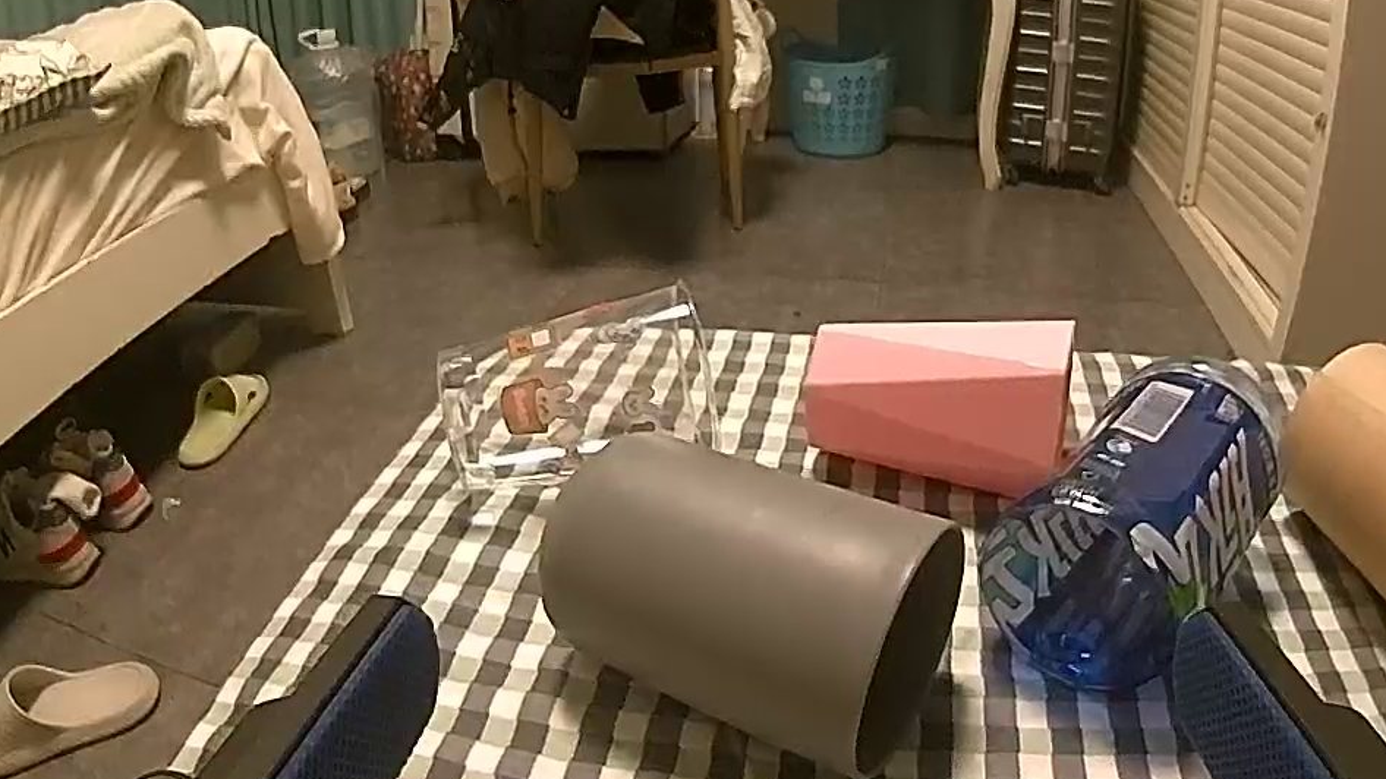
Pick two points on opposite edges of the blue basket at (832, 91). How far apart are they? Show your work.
Actual size ≈ 29.1 cm
Edges: (788, 99), (888, 99)
Size in pixels = 888 - 788 = 100 px
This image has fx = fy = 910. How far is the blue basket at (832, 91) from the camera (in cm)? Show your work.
Depth = focal length · actual size / size in pixels = 910 · 29.1 / 100 = 264.8 cm
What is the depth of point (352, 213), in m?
2.21
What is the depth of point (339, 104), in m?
2.40
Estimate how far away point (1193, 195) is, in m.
1.94
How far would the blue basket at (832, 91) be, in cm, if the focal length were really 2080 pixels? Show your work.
Depth = focal length · actual size / size in pixels = 2080 · 29.1 / 100 = 605.3 cm
